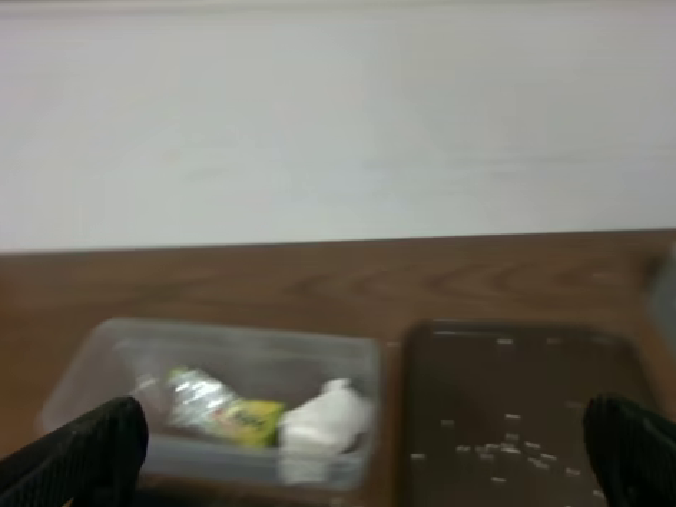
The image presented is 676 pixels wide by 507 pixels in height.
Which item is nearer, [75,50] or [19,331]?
[75,50]

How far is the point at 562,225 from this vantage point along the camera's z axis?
2.408 feet

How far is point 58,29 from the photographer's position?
0.55 m

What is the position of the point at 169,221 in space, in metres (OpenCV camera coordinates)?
(-0.259, -0.050, 0.737)

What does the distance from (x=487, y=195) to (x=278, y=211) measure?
0.32m

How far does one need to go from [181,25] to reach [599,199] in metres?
0.63

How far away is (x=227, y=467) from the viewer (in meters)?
0.47

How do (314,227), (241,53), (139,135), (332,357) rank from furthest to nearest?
(314,227)
(139,135)
(241,53)
(332,357)

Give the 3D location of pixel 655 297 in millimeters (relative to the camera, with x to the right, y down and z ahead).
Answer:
(433, 60, 605)

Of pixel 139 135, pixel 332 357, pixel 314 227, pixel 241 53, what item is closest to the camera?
pixel 332 357

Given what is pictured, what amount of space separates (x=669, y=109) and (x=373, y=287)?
47.3cm

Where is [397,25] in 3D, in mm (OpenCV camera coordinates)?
(70, -265, 535)

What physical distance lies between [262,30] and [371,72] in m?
0.14

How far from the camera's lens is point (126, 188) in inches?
27.41

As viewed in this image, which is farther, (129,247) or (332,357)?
(129,247)

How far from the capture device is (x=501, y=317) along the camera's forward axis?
0.63 meters

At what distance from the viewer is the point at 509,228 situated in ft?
2.43

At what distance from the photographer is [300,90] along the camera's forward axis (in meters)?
0.59

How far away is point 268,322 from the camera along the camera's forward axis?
2.114 feet

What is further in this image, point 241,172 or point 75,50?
point 241,172

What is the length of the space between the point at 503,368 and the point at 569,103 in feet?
1.17

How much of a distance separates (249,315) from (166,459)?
0.734 ft

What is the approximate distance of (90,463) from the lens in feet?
0.26
